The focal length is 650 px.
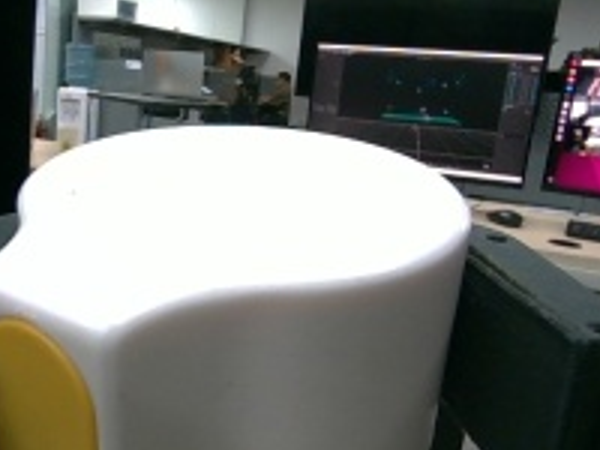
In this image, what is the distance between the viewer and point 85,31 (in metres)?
4.769

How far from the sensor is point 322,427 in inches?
2.66

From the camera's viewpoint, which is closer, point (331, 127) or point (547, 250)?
point (547, 250)

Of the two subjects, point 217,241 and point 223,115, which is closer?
point 217,241

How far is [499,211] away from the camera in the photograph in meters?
1.857

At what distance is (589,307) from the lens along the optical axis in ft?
0.265

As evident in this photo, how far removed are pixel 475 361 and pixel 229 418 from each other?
0.131 ft

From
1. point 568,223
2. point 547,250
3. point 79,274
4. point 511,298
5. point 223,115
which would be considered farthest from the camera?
point 223,115

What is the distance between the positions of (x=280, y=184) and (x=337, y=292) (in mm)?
25

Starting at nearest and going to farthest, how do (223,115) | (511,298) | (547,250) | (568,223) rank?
(511,298), (547,250), (568,223), (223,115)

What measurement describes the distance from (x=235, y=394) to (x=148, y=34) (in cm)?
523.6

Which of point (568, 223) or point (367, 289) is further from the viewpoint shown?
point (568, 223)

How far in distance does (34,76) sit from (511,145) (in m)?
1.277

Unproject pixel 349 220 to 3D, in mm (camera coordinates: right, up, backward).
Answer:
(5, 1, -77)

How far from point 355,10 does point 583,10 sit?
1963 mm

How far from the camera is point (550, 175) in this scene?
1.870m

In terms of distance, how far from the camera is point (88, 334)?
5.7 cm

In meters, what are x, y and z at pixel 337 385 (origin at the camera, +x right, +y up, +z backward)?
(0.003, -0.016, -0.067)

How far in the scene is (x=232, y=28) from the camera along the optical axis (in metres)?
5.424

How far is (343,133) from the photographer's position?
199.6 cm

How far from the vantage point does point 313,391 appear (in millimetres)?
66

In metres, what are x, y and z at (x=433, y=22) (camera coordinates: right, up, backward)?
(0.708, 1.112, -3.774)
